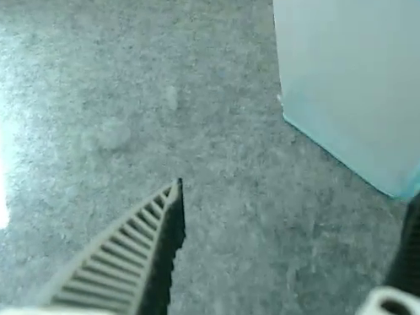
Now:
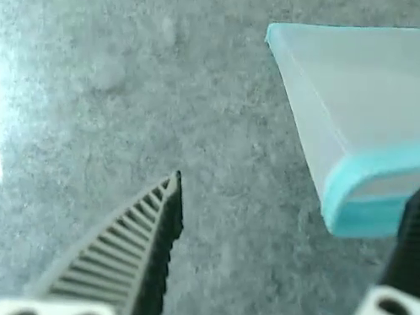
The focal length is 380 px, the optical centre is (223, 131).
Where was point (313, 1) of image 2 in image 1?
hidden
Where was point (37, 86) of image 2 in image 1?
[49, 144]
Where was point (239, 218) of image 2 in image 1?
[230, 276]
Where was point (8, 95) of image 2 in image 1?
[20, 152]
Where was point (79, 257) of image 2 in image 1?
on the gripper
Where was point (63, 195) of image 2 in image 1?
[65, 249]
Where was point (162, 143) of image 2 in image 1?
hidden
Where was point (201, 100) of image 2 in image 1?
[199, 161]
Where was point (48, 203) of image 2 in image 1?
[51, 255]
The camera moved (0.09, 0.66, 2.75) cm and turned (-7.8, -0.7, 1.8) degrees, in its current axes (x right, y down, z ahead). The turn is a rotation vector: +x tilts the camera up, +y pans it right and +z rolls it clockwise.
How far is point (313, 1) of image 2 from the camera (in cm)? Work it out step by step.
Same point in image 1: hidden, so can't triangulate
Estimated depth ≈ 33.4 cm
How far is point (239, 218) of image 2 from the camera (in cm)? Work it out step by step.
Same point in image 1: (230, 276)
Lens distortion: small
Corrected for the turn = (230, 276) rotated by (7.8, 0.7, -1.8) degrees = (238, 219)
Shift in x = 238 - 239 = -1 px, too small to triangulate
Estimated depth ≈ 25.7 cm
